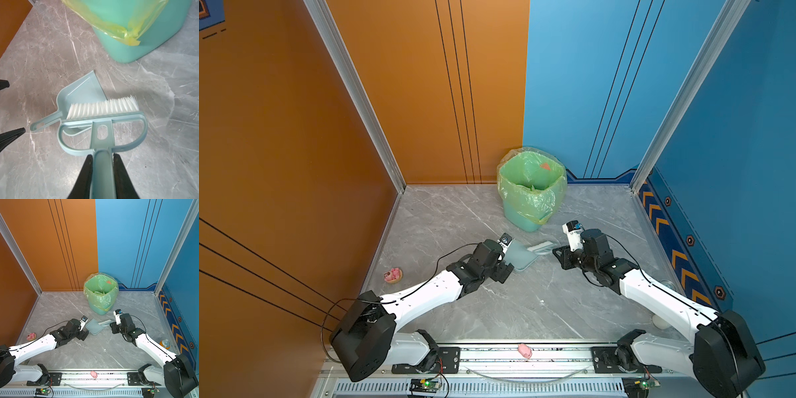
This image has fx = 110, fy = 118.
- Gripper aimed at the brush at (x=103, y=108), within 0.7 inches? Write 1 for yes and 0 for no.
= 1
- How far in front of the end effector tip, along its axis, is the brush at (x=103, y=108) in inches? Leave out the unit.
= 2.5
